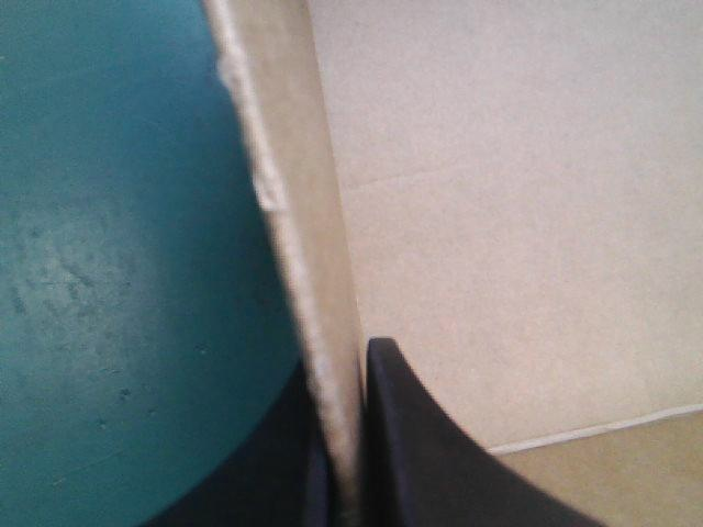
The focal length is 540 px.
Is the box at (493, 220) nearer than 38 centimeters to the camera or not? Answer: yes
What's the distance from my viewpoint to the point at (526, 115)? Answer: 17.2 centimeters
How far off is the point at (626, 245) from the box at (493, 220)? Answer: 4.8 centimeters
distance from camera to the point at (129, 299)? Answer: 17.3 centimeters
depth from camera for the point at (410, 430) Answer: 8.0 centimeters
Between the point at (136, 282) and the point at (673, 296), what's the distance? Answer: 18.0 centimeters
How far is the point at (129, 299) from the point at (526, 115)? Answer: 13.8 centimeters
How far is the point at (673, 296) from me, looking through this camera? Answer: 19.0 centimeters
